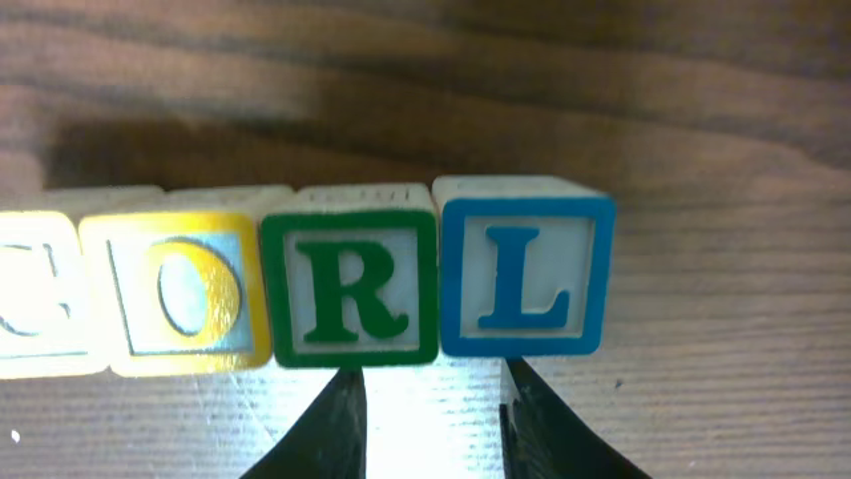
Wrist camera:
To get the tool pointing straight at the wooden block at column 527, row 224, which way do I go and by how much in cm?
right: 1.8; up: 4.3
